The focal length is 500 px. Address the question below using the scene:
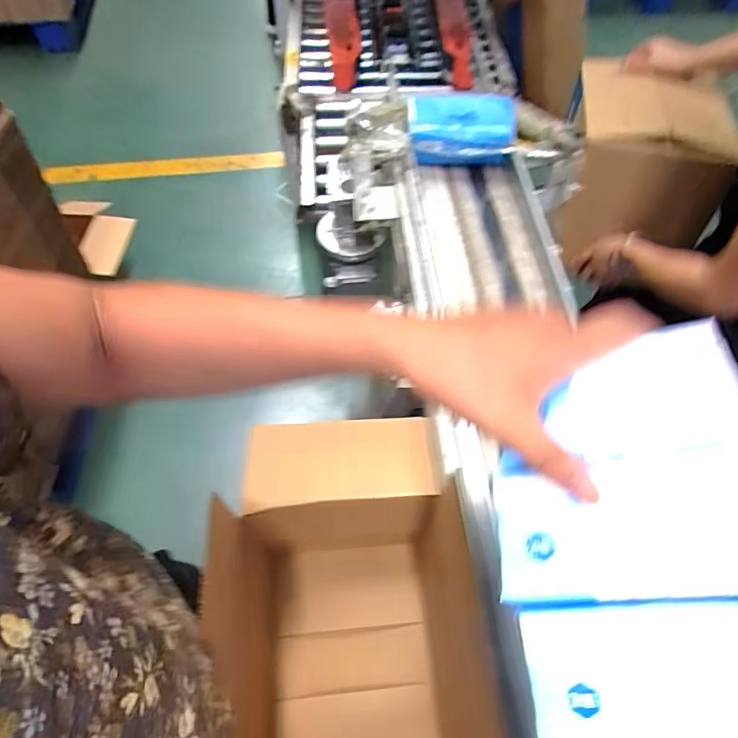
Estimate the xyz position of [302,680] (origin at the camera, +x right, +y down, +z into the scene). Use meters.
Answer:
(-0.099, 0.463, 0.737)

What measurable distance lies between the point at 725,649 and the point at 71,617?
0.294m

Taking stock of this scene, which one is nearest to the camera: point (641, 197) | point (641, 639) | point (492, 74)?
point (641, 639)

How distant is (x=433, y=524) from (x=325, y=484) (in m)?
0.195

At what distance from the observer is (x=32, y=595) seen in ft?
0.716

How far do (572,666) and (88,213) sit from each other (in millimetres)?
1748

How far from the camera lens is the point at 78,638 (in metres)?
0.230

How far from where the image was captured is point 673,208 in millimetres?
855

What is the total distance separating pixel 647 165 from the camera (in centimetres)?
81.9

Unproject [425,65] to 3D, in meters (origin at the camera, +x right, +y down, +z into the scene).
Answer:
(0.181, -0.983, 1.607)

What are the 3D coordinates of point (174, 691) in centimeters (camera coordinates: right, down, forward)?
(-11.2, 18.6, 28.6)

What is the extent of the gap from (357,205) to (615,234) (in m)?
0.488

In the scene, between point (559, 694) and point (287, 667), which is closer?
point (559, 694)

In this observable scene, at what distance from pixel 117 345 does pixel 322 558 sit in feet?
2.028

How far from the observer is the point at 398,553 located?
81.8 cm

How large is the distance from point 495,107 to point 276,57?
6.979 feet

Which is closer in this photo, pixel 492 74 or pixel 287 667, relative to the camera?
pixel 287 667

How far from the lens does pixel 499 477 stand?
0.888 ft

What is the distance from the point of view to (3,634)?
0.197 meters

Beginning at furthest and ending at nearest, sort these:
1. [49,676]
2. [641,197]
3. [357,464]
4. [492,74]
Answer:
[492,74], [641,197], [357,464], [49,676]

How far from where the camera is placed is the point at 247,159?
210.6 centimetres

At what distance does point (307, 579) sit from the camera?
807mm

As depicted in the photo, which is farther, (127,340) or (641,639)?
(127,340)
